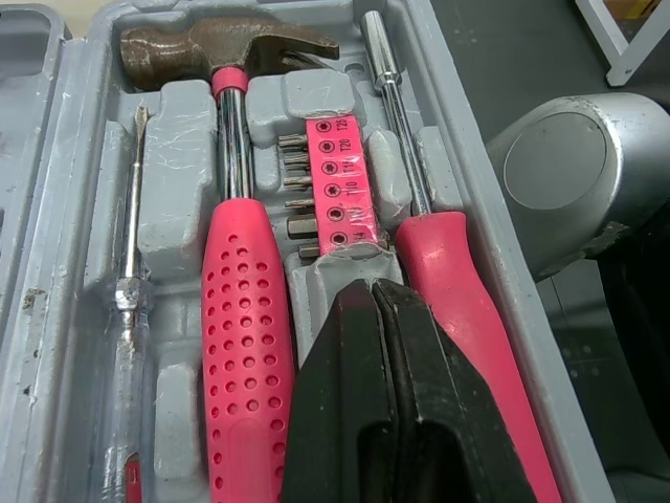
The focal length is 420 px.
Prompt: If a detector's box slid from the pink screwdriver at (461, 283) onto the pink bit strip at (332, 178) by mistake, did it slide right or left?
Response: Left

Prompt: A cursor meant for the pink screwdriver at (461, 283) was placed on the pink bit strip at (332, 178) by mistake. Which direction, as seen in this photo, corrects it: left or right?
Response: Right

